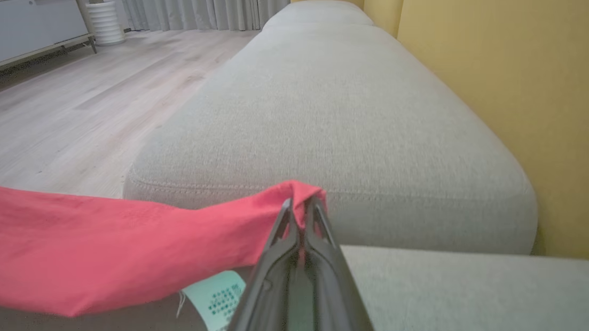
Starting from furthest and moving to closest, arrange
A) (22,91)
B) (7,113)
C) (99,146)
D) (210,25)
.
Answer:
(210,25), (22,91), (7,113), (99,146)

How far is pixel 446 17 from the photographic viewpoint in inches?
27.01

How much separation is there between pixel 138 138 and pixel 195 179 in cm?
95.4

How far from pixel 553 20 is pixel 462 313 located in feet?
1.425

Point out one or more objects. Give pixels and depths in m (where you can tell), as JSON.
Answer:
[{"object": "low grey cabinet", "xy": [26, 25], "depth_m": 1.776}, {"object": "grey seat cushions", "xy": [330, 104], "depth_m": 0.410}, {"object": "garment", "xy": [89, 249]}]

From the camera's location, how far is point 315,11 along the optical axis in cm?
146.5

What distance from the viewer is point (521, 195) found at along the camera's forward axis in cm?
30.0

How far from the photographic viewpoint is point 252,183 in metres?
0.307

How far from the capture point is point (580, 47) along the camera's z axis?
0.305 m

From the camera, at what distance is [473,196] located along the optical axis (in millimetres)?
290

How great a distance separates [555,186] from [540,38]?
0.711ft

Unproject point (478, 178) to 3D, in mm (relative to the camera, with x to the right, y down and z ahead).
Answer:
(215, 15, 301)

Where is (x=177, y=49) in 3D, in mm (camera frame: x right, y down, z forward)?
(-1049, -1041, 2435)

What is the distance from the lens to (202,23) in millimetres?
3202

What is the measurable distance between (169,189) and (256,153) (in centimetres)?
11.2

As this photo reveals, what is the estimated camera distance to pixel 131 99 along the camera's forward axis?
4.813 feet

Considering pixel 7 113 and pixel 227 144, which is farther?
pixel 7 113

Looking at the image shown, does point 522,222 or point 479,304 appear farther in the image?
point 522,222
